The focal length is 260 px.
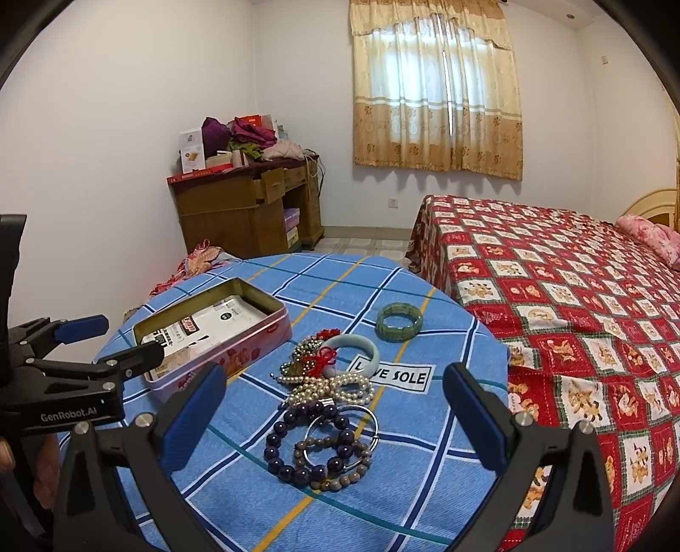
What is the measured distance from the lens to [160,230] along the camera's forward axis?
4.039 feet

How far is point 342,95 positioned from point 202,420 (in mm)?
2396

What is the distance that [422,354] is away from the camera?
279mm

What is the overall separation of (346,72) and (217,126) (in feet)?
4.16

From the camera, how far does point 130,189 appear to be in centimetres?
96.2

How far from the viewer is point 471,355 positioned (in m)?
0.25

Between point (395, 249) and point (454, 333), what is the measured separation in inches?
75.92

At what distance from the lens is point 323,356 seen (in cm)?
27.8

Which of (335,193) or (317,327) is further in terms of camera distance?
(335,193)

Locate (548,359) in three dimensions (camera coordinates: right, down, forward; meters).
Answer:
(0.277, 0.089, 0.240)

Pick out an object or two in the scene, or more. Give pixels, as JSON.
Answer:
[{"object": "pale bangle", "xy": [355, 350]}, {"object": "green bracelet", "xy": [400, 321]}, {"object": "wire hoop", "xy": [344, 431]}]

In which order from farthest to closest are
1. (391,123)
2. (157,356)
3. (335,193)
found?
(335,193), (391,123), (157,356)

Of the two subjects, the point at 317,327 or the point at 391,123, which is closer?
the point at 317,327

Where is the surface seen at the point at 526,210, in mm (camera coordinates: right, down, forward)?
(1028, -420, 1048)

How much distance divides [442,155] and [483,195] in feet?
1.72

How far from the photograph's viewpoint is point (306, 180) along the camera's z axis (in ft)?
6.31

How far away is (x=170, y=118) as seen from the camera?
1079mm

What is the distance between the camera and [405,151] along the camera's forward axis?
6.090ft
